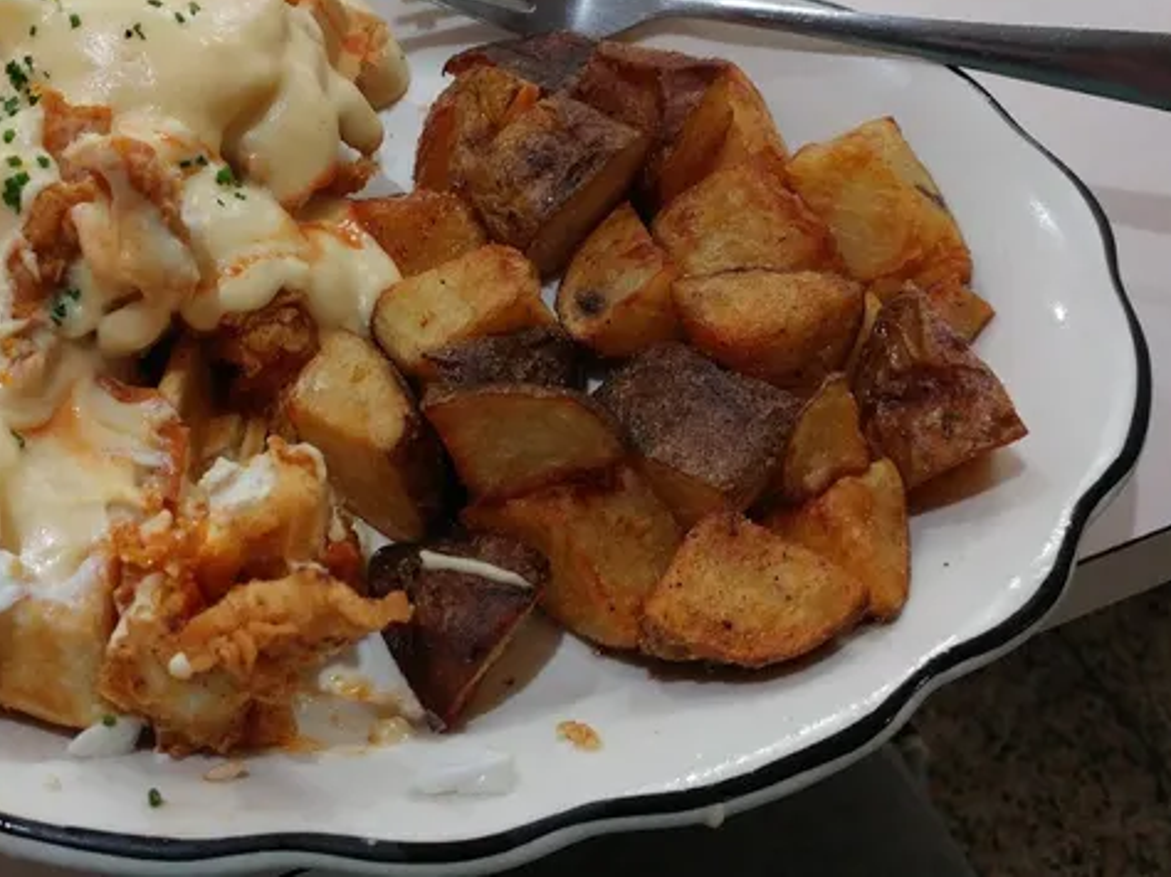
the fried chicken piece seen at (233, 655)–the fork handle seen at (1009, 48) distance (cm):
22.0
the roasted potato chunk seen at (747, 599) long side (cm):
3.8
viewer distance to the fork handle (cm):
43.1
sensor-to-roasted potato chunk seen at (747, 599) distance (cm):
35.4
